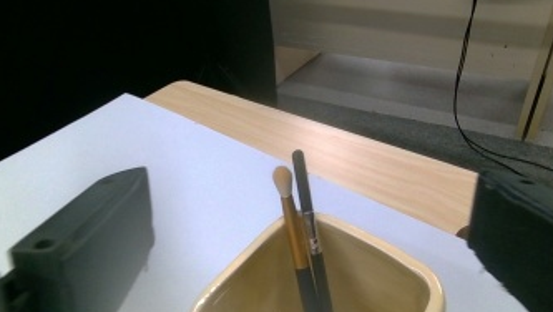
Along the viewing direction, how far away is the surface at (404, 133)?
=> The camera is separated from the surface at (404, 133) by 1.47m.
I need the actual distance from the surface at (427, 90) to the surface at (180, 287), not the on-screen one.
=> The vector from the surface at (427, 90) to the surface at (180, 287) has a length of 1.65m.
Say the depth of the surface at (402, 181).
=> The distance between the lens and the surface at (402, 181) is 0.37m.
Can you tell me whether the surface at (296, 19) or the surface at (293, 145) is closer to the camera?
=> Between the surface at (296, 19) and the surface at (293, 145), the one that comes first in depth is the surface at (293, 145).
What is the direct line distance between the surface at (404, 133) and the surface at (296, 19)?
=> Taking depth into account, the surface at (404, 133) and the surface at (296, 19) are 0.68m apart.
